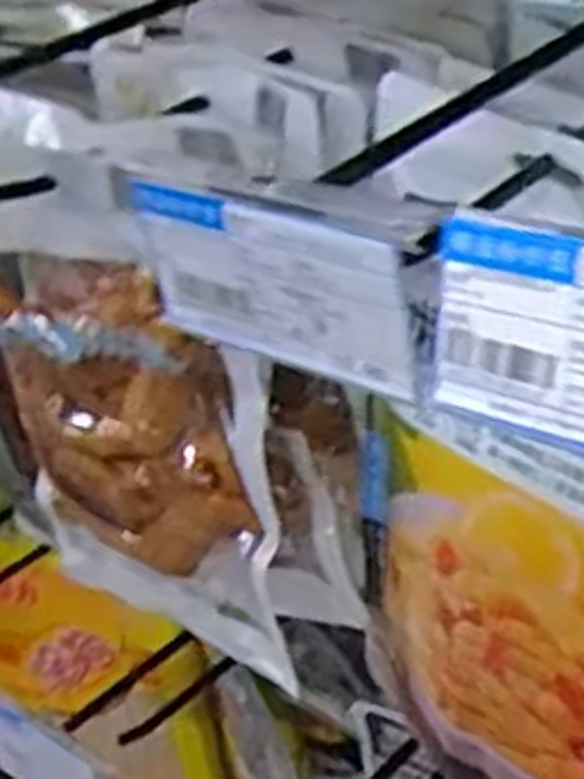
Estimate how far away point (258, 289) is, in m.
0.292
